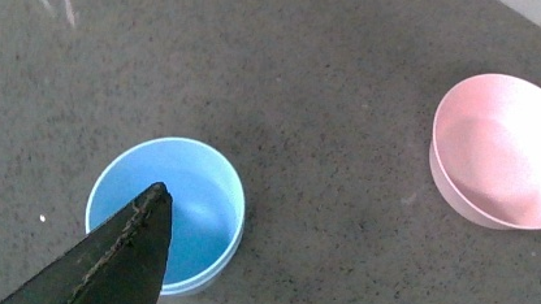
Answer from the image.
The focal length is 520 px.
Q1. Looking at the image, how far left or right of the fingertips is the blue cup? (Unit: m) Just the number. Count left as positive.
A1. 0.092

Q2. Distance the end effector must still advance to come level with the blue cup? (Unit: m) Just the number.
A2. 0.164

